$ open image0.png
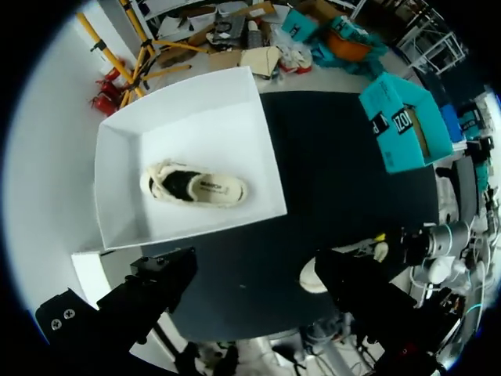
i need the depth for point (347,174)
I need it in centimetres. Approximately 40.4 cm.
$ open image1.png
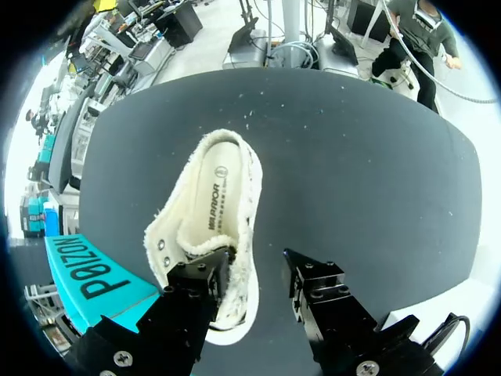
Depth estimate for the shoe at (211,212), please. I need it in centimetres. That's 16.7 cm.
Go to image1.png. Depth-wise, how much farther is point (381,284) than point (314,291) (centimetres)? Roughly 8.5 cm farther from the camera.
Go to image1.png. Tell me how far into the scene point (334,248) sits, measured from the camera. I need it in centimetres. Depth: 17.4 cm.
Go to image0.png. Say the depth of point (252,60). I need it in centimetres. Roughly 99.2 cm.
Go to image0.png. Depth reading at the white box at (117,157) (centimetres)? Its depth is about 31.9 cm.
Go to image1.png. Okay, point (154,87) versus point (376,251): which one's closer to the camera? Point (376,251), by the look of it.
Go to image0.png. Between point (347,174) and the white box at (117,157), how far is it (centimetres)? Looks like 62.6 cm.
